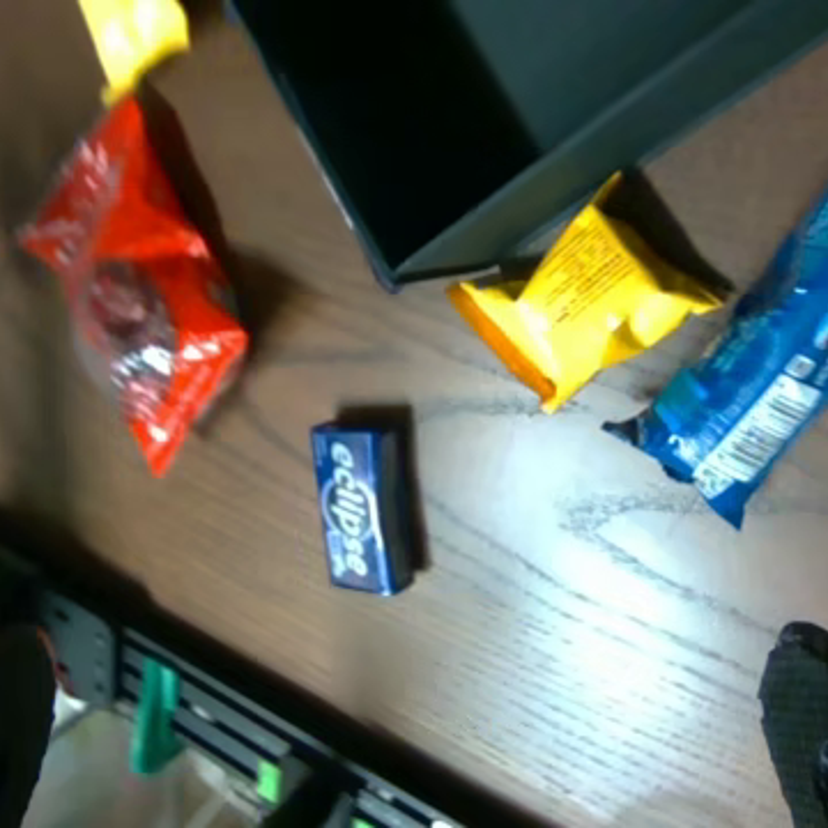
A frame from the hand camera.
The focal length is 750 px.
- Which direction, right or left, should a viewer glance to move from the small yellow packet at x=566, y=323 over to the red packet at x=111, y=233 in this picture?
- Left
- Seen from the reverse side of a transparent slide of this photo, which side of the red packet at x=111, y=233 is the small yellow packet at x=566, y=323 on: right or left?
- Left
